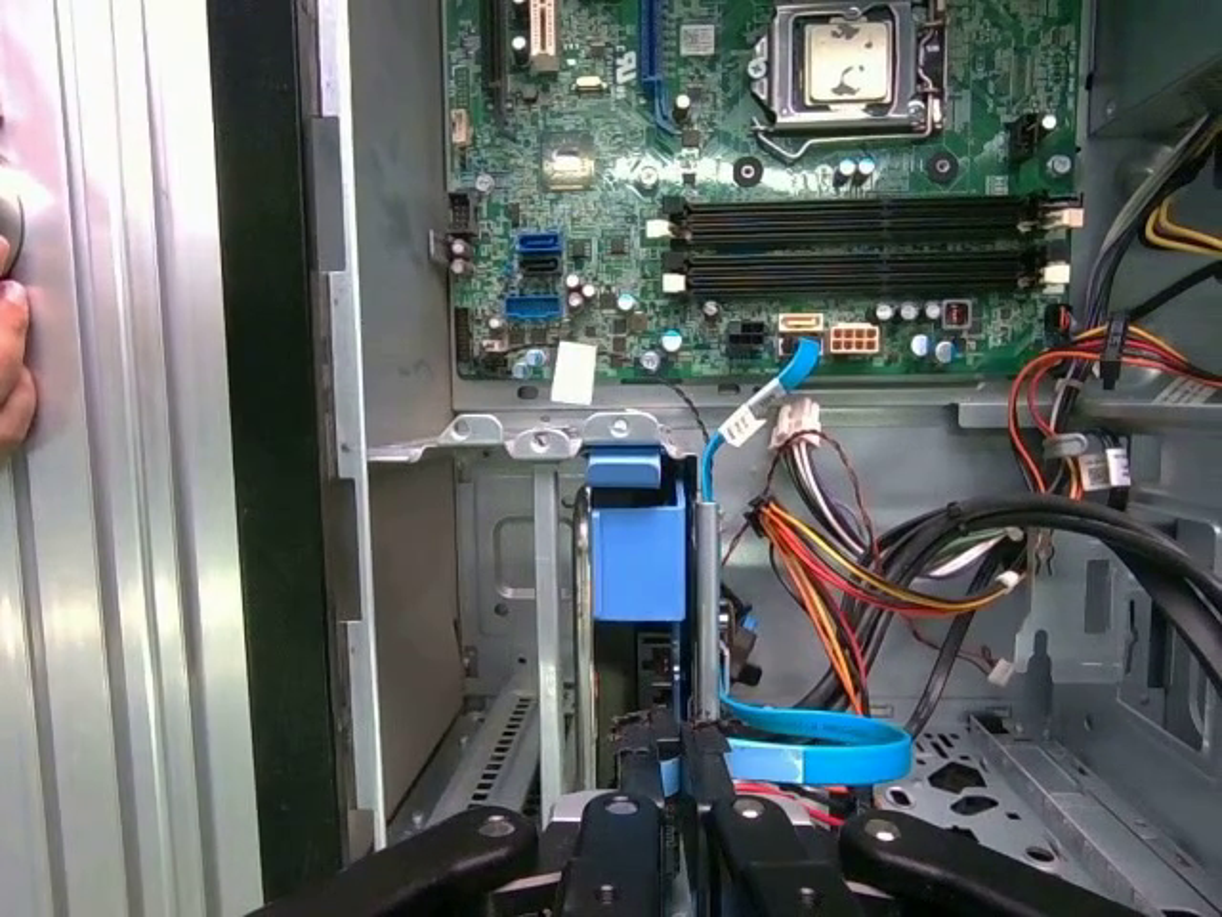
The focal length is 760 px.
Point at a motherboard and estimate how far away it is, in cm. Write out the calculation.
Position in the image: (697, 186)
Endpoints: (449, 191), (1072, 191)
Size in the image = 1072 - 449 = 623 px
Actual size: about 24.6 cm
Distance = focal length * actual size / size in the image = 760 * 24.6 / 623 = 30.0 cm
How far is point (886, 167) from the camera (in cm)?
29.7
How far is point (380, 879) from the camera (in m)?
0.096
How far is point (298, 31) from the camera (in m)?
0.153
